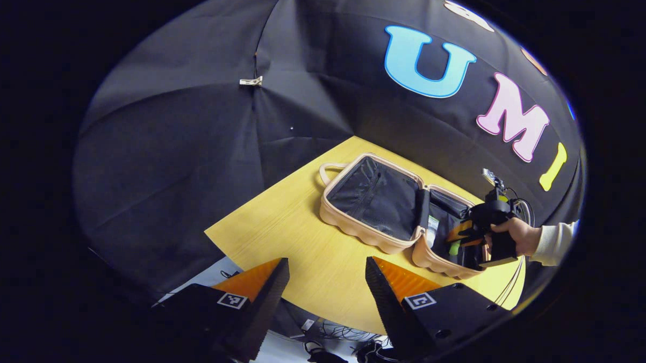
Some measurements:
[request] Which object has the greater depth, the beige suitcase at x=385, y=211 or the yellow table at x=307, y=249?
1. the yellow table 2. the beige suitcase
[reply] 2.
[request] Depth of the point at x=360, y=197 from the viewer?
1. 40 cm 2. 66 cm 3. 25 cm 4. 109 cm
[reply] 1.
[request] Not the pixel distance, the real one: how far is the yellow table at x=307, y=249 from the beige suitcase at x=385, y=211?
1. 20 cm 2. 11 cm
[reply] 1.
[request] Give me the depth of the point at x=415, y=264.
1. 32 cm 2. 62 cm
[reply] 1.
[request] What distance separates the point at x=227, y=117 from the camera?
1. 49 cm 2. 28 cm
[reply] 1.
